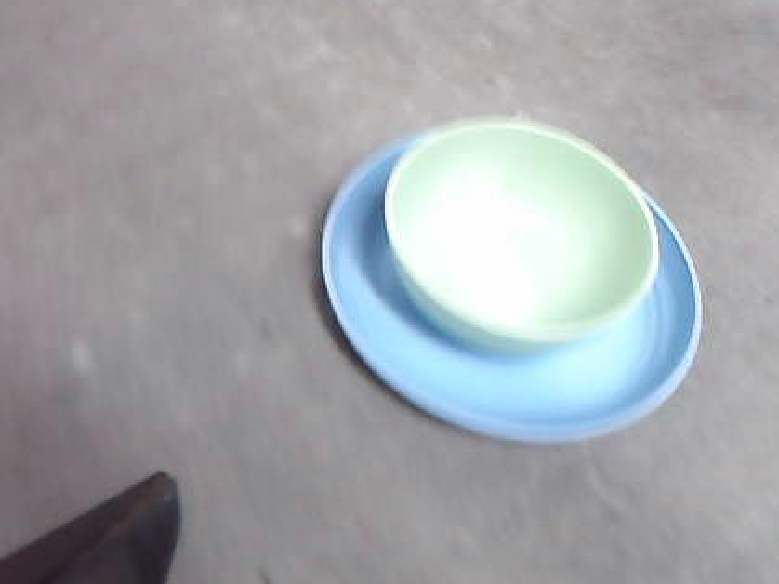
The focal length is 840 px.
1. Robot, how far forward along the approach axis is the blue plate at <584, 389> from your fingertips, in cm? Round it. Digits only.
27
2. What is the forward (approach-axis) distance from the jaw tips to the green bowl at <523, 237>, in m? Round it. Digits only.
0.35
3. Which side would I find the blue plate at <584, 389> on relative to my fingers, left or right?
right
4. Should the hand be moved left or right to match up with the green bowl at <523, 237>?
right
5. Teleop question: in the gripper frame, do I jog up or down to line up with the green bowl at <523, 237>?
down
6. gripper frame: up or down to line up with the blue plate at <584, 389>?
down
